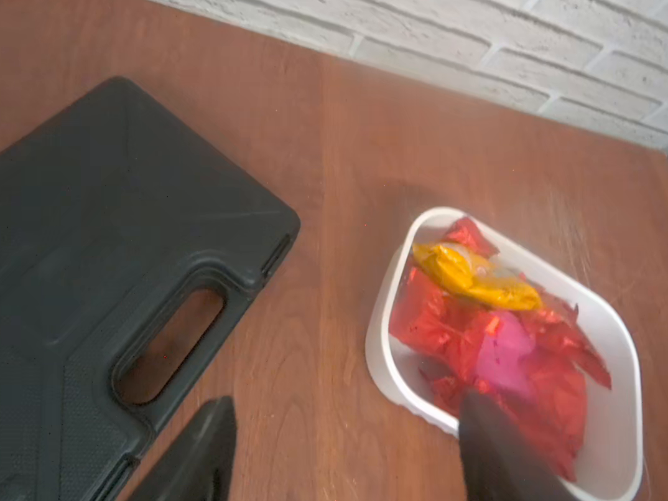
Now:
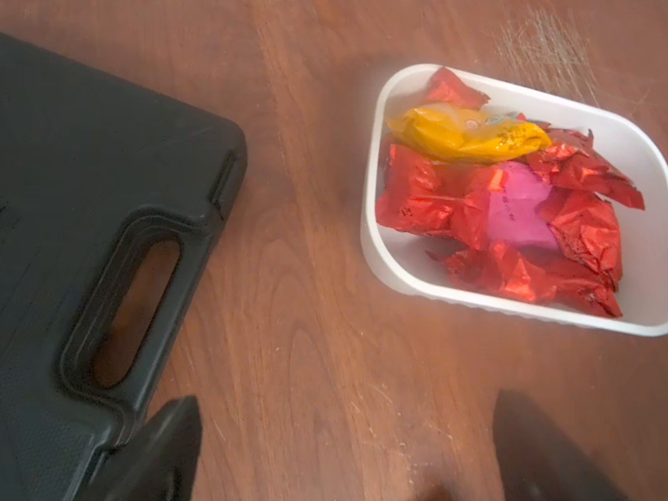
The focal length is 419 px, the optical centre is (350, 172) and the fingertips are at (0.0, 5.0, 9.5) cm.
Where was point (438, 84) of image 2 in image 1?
[460, 228]
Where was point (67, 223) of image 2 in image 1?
[152, 255]
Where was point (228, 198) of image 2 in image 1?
[273, 272]
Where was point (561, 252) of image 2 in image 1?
[534, 406]
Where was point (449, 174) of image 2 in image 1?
[454, 306]
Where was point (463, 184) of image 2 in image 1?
[464, 320]
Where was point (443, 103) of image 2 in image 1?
[461, 245]
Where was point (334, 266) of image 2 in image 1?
[337, 355]
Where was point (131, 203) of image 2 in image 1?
[202, 254]
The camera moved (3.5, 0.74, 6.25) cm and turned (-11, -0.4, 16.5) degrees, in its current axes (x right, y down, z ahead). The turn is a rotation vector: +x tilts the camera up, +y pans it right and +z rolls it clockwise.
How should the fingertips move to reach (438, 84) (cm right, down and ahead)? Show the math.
Match in image 1: (460, 228)
Lens distortion: small, but non-square pixels can throw off triangulation
Depth: about 32.3 cm
Right of the camera: about 6.8 cm
Down from the camera: about -6.3 cm
Offset = (right, down, depth) - fingertips = (6.8, -6.3, 32.3) - (0.0, 5.0, 9.5) = (6.8, -11.3, 22.8) cm
If I closed now, would that point be between the fingertips? no
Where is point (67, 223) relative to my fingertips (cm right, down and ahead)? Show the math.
Match in image 1: (152, 255)
Lens distortion: small
Without the rotation = (152, 255) rotated by (11, 0.4, -16.5) degrees = (181, 225)
Shift in x = 181 - 67 = 114 px
Pixels from centre = 181 - 350 = -169 px
Depth = (focal length * move right - pixels from centre * move ahead) / shift = (419 * 3.5 - (-169) * 6.25) / 114 = (1466.5 - (-1056.25)) / 114 = 2522.75 / 114 = 22.1 cm
Right of the camera: about -14.9 cm
Down from the camera: about 2.5 cm
Offset = (right, down, depth) - fingertips = (-14.9, 2.5, 22.1) - (0.0, 5.0, 9.5) = (-14.9, -2.5, 12.6) cm
If I closed now, would that point be between the fingertips? no
